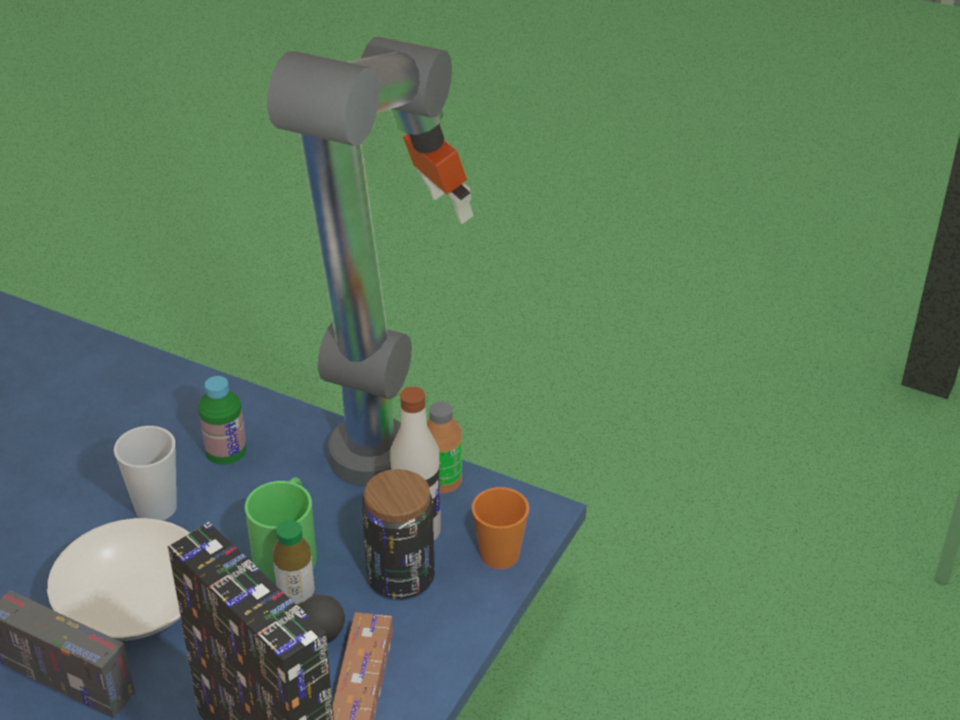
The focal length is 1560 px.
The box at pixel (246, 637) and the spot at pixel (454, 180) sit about 2.5 ft from each other.
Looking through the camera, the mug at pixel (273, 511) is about 6.4 ft away.
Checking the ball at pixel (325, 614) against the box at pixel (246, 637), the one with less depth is the box.
